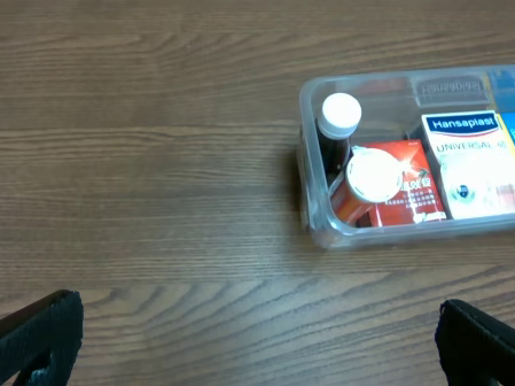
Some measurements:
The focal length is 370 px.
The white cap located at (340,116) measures 3 centimetres across.
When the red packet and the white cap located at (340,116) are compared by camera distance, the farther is the red packet.
